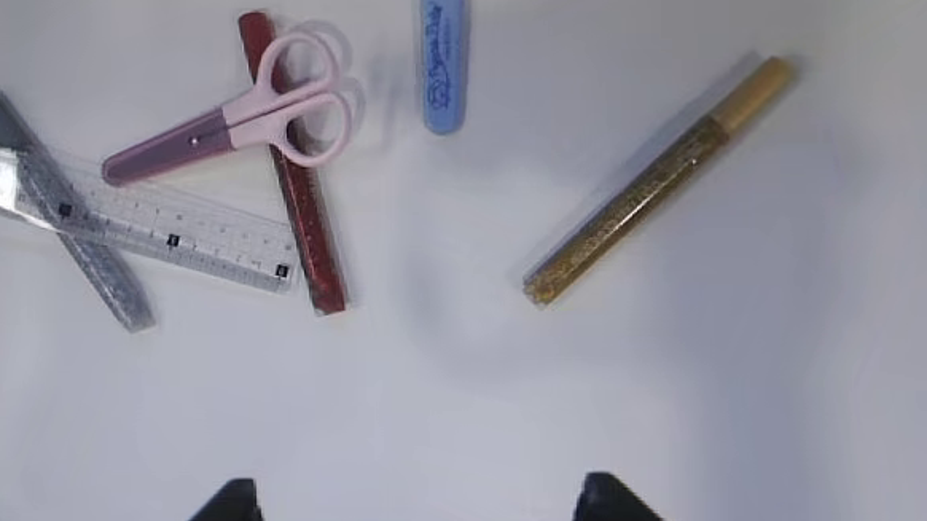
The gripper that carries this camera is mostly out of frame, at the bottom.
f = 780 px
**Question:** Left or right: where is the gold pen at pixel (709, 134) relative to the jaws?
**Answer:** right

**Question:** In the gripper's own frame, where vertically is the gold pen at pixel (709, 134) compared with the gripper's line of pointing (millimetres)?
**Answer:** 18 millimetres up

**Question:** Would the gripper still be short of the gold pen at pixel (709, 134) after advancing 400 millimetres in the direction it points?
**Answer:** no

